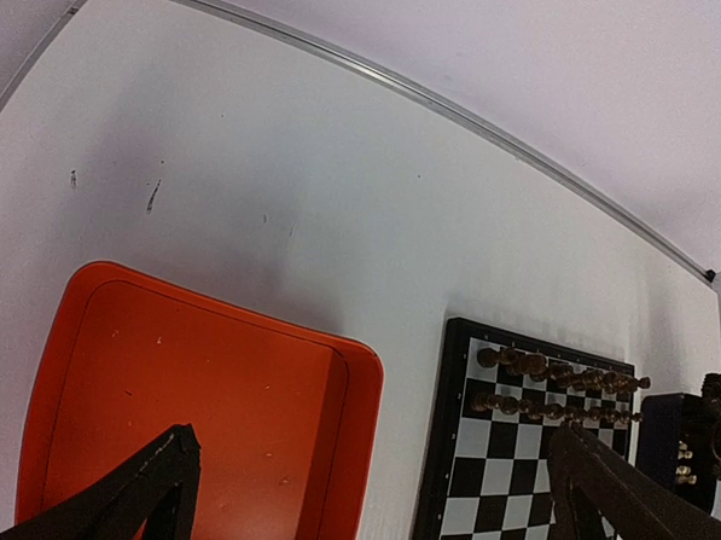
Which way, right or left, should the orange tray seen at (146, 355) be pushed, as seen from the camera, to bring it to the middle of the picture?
right
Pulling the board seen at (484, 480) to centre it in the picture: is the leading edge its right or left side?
left
